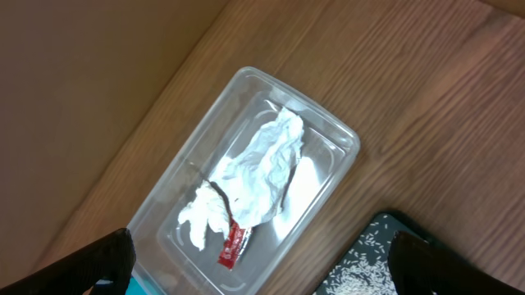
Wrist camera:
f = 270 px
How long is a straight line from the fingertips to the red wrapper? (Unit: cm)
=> 31.3 centimeters
